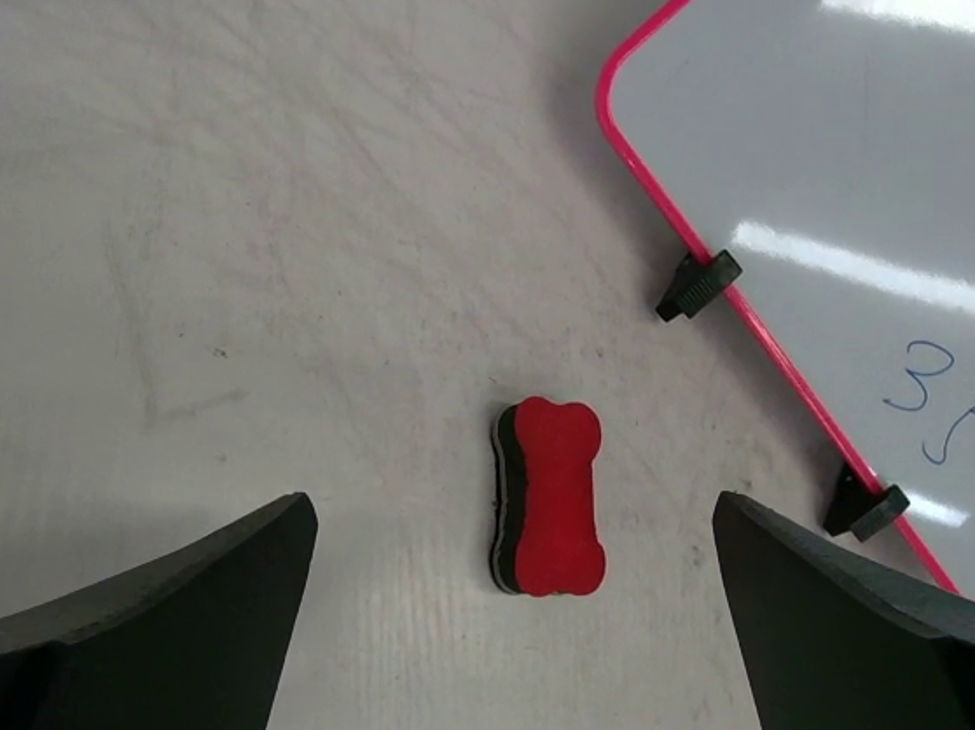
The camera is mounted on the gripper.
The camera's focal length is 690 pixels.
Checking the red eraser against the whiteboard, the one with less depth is the red eraser.
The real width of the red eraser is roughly 1.4 inches.
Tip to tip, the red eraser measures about 2.7 inches.
